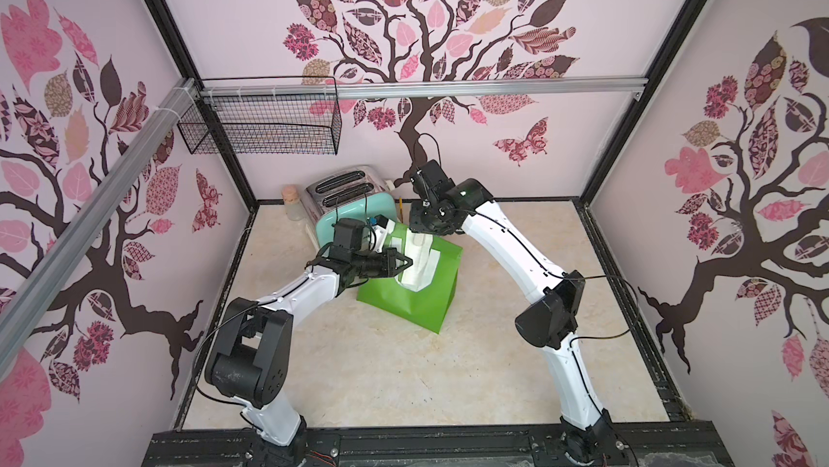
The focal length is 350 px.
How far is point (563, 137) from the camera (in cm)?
112.1
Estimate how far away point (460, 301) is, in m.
0.997
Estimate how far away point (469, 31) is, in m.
0.852
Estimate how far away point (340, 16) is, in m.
0.820
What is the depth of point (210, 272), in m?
1.020
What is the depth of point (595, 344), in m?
0.915
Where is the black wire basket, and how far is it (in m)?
(211, 125), 0.978 m
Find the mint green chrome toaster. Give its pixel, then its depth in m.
(360, 192), 1.004 m
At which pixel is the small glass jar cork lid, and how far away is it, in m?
(291, 193), 1.105 m
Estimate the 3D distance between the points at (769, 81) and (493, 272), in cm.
69.8
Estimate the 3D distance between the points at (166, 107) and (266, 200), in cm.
49.8
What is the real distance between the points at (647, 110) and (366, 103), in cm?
78.4
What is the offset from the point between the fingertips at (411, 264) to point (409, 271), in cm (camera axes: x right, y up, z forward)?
-0.5, -1.8, -0.5
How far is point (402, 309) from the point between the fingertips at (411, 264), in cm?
12.0
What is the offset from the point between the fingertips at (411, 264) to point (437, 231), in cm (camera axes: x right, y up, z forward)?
5.6, 8.2, -9.3
